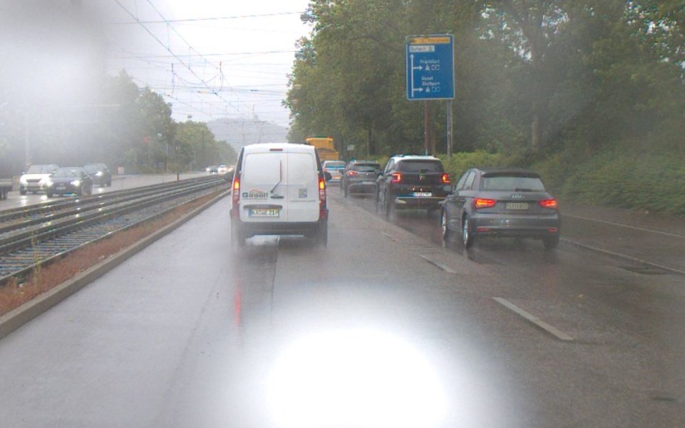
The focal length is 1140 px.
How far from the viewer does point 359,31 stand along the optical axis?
7319 centimetres

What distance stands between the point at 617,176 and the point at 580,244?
485 inches

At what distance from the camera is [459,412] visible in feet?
24.3

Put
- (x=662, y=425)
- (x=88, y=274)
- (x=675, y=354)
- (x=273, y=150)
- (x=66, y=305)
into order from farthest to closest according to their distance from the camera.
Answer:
1. (x=273, y=150)
2. (x=88, y=274)
3. (x=66, y=305)
4. (x=675, y=354)
5. (x=662, y=425)

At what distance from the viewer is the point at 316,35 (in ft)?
241

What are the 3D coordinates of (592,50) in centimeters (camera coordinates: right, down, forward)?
(827, -515, 3808)

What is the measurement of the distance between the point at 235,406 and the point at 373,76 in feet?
223

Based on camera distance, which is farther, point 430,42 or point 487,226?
point 430,42

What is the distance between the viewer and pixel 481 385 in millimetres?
8216

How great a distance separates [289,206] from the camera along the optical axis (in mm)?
19339

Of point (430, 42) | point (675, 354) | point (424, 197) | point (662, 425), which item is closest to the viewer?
point (662, 425)

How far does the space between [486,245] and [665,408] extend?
40.7 feet

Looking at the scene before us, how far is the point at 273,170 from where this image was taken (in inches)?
761

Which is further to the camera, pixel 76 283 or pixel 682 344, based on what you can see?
pixel 76 283

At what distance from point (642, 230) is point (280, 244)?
8479 millimetres

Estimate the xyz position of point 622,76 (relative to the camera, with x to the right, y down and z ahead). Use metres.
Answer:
(7.43, -3.51, 30.66)

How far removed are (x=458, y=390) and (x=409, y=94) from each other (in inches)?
2204

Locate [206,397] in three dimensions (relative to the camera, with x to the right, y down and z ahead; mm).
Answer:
(-898, 1154, 7581)

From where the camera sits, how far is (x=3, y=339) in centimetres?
965

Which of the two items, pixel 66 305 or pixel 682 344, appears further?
pixel 66 305

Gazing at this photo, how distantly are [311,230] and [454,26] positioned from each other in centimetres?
4528

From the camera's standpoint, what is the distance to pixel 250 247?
63.4 ft

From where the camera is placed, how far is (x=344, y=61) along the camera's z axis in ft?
245
